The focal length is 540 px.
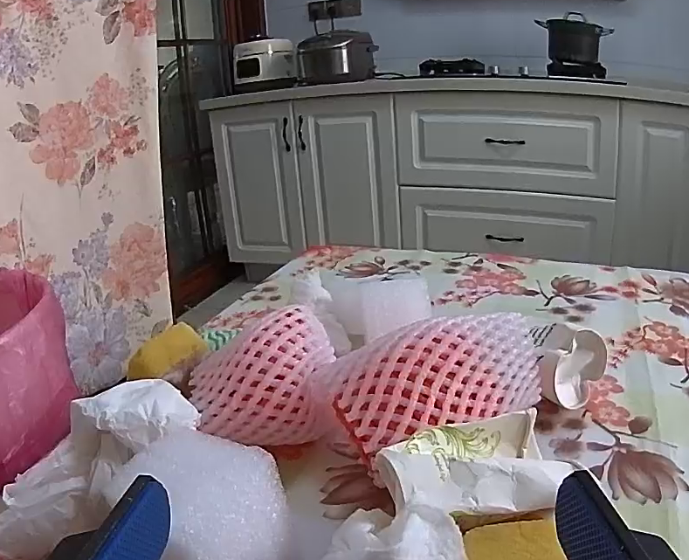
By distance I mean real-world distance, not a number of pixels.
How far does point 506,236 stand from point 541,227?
0.413ft

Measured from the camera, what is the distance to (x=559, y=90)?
4.891 ft

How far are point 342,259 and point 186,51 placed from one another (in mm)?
1972

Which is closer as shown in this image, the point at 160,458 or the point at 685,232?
the point at 160,458

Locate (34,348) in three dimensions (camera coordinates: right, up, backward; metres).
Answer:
(-0.227, -0.044, -0.345)

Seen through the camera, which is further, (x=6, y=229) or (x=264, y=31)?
(x=264, y=31)

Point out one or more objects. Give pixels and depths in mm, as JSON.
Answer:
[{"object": "white flower-shaped cap", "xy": [580, 365], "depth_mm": 307}]

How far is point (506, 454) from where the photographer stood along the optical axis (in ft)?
0.81

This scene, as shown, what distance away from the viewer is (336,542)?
20.4cm

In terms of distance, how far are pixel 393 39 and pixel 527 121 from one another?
85.9 centimetres

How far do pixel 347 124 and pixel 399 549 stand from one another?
1.78 metres

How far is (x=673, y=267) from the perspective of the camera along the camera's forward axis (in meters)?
1.53

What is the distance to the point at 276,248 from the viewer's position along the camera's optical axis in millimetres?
2137

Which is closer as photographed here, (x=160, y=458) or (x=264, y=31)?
(x=160, y=458)

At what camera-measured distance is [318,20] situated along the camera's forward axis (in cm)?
226.5

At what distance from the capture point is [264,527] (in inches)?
7.62

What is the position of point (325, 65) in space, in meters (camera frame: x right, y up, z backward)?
(-0.075, 0.804, -1.902)

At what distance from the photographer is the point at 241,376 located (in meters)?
0.29
